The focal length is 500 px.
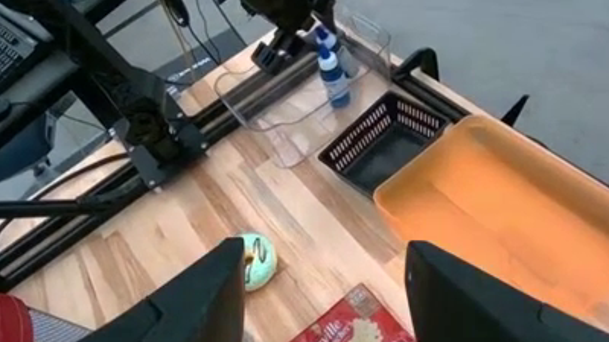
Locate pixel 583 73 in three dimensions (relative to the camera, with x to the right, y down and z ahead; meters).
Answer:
(0.982, -0.344, 1.787)

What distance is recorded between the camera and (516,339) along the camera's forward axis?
65 millimetres

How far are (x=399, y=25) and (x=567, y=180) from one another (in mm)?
1762

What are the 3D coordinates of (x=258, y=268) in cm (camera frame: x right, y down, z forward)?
(-6.2, 13.0, 65.8)

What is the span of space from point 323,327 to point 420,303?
20.67 inches

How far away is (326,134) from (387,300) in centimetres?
29.8

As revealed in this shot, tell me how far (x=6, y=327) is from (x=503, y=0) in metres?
2.218

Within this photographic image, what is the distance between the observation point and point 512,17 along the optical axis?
2.057 meters

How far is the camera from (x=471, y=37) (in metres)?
2.055

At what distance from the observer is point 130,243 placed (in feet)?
2.563

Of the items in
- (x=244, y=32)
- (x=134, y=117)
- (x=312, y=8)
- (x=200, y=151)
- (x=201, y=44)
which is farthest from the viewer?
(x=244, y=32)

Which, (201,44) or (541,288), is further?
(201,44)

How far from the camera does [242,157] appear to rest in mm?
828

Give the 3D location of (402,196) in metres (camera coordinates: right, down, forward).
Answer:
(0.129, 0.034, 0.665)

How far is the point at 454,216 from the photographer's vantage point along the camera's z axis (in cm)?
65.3

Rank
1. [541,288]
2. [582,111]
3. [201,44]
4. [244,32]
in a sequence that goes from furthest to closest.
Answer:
[244,32] > [201,44] > [582,111] > [541,288]

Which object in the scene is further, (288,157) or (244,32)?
(244,32)

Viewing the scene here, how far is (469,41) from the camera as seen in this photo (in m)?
2.040

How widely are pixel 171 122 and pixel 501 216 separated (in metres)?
0.536

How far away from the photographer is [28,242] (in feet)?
2.699

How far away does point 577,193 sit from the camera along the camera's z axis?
1.955 feet

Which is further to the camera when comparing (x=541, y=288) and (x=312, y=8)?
(x=312, y=8)

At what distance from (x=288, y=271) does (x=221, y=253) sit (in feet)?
1.930
